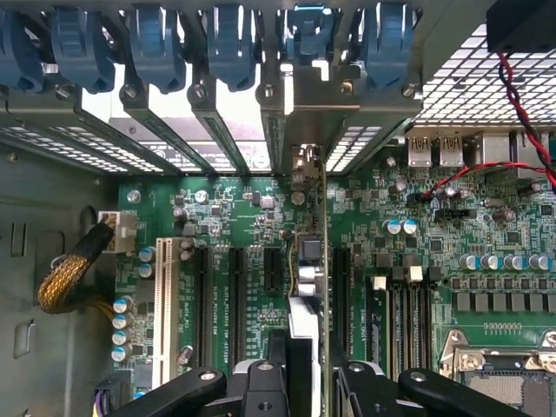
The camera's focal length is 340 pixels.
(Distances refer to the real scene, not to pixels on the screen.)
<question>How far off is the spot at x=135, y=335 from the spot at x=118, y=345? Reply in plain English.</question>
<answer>From the spot at x=118, y=345 to the spot at x=135, y=335 it is 0.4 inches.</answer>
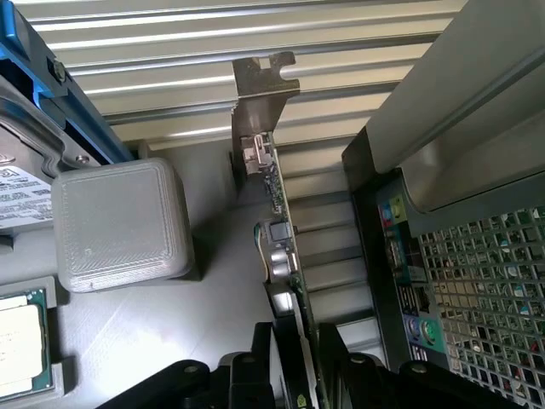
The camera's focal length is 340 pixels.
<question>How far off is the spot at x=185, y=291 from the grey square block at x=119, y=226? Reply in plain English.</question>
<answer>From the grey square block at x=119, y=226 to the spot at x=185, y=291 it is 5.6 inches.</answer>
